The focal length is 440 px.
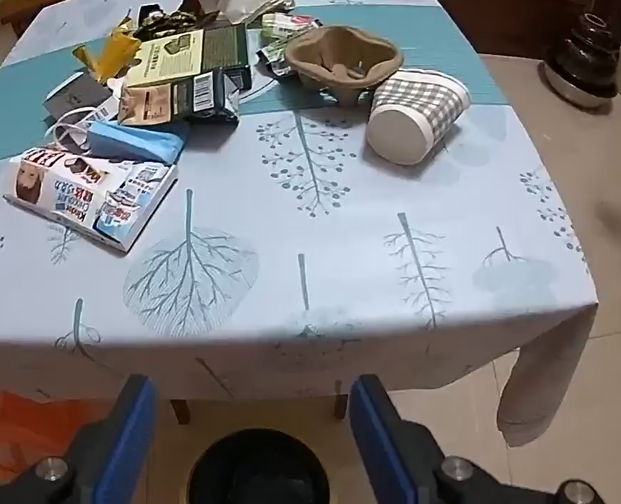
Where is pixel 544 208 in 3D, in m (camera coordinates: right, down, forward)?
(0.201, -0.038, 0.334)

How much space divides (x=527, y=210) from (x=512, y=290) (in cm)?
7.9

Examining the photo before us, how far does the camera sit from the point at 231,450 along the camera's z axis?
68.6cm

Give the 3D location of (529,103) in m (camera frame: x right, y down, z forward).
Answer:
(0.842, -0.559, 1.438)

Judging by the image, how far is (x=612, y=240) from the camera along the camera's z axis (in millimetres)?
1116

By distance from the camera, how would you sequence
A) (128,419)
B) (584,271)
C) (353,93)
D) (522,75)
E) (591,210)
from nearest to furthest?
(128,419), (584,271), (353,93), (591,210), (522,75)

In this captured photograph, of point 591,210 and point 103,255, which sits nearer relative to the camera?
point 103,255

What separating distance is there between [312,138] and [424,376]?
23.3cm

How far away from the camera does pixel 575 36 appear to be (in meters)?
1.29

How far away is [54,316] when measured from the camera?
286mm

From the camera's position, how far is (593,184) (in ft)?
4.04

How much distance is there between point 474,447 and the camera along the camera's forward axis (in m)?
0.83

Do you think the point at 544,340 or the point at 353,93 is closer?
the point at 544,340

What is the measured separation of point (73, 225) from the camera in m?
0.32

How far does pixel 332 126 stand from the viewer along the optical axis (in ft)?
1.26

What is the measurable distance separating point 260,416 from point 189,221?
0.66 metres

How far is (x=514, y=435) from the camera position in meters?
0.42

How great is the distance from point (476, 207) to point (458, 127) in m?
0.10

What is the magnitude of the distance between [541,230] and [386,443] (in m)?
0.29

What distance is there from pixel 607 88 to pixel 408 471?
1.85 metres

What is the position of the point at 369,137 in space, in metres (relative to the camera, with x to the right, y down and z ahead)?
(0.049, -0.094, 0.350)

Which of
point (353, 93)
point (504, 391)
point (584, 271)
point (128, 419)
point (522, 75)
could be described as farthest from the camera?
point (522, 75)

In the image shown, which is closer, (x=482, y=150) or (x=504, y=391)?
(x=482, y=150)
